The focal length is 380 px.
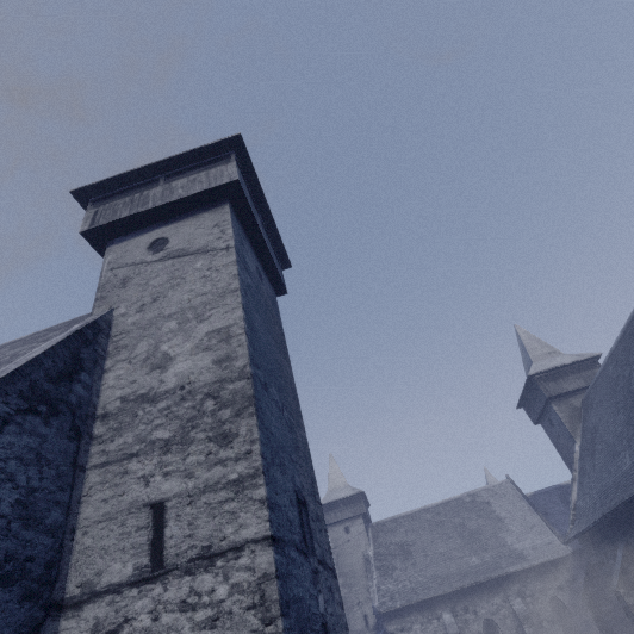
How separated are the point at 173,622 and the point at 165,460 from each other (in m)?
1.82

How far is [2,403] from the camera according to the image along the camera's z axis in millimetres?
4475

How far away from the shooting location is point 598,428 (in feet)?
57.6

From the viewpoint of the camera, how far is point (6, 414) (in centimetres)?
447

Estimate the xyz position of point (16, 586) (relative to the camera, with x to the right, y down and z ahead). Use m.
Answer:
(-3.10, 2.78, 3.89)

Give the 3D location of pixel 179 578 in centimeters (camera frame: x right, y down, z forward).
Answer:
(-152, 288, 414)

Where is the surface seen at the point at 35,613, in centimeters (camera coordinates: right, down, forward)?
(-297, 312, 397)

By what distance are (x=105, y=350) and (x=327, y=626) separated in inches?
217

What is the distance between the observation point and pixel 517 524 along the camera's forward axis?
27207 mm

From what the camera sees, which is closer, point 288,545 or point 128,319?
point 288,545

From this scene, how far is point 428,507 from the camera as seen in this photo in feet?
104

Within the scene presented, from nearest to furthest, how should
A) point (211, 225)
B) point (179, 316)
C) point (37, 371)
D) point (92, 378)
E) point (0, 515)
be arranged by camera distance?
point (0, 515) < point (37, 371) < point (92, 378) < point (179, 316) < point (211, 225)

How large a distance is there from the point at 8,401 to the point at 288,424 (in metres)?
4.11

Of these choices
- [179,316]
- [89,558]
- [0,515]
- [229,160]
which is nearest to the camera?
[0,515]

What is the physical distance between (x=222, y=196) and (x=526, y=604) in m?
29.4

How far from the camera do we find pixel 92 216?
29.9ft

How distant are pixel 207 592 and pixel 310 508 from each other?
266 cm

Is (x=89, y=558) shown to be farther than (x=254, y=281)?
No

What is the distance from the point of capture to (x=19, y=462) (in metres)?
4.41

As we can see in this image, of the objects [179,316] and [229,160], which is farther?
[229,160]

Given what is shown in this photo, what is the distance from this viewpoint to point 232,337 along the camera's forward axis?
20.3ft

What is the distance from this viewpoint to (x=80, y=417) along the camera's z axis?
18.3 ft

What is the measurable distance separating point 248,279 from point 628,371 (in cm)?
1588
